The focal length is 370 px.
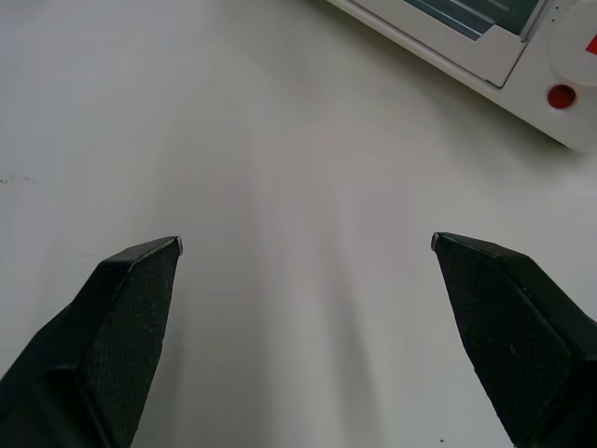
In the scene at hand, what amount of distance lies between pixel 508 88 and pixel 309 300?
0.152 meters

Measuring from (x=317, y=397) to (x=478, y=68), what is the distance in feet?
0.603

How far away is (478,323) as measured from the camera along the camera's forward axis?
7.9 centimetres

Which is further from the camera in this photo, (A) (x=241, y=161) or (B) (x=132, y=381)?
(A) (x=241, y=161)

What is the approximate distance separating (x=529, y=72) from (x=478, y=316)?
158 millimetres

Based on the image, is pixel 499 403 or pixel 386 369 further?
pixel 386 369

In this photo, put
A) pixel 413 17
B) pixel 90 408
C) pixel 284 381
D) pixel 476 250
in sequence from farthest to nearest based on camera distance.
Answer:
pixel 413 17 > pixel 284 381 > pixel 476 250 > pixel 90 408

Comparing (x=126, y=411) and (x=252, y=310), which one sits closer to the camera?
(x=126, y=411)

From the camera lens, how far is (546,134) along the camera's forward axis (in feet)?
0.706

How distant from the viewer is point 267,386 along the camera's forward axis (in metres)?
0.146

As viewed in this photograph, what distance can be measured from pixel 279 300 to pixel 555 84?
167 millimetres

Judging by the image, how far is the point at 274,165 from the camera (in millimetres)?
203

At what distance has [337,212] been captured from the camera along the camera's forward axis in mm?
188

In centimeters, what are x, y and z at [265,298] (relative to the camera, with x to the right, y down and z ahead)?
(-1.2, 3.3, 16.5)

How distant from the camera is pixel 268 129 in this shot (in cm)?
21.7

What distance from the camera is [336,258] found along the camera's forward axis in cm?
17.5

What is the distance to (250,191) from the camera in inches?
7.64

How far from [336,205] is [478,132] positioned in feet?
0.339

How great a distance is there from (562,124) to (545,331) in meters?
0.171

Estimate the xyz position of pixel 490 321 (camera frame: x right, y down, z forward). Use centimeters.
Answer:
(4.0, 2.0, 7.4)

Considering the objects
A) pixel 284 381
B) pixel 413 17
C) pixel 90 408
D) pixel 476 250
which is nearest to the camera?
pixel 90 408

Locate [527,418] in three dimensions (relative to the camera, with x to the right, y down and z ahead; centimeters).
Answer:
(4.1, 3.4, 6.4)

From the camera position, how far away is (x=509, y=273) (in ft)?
0.228
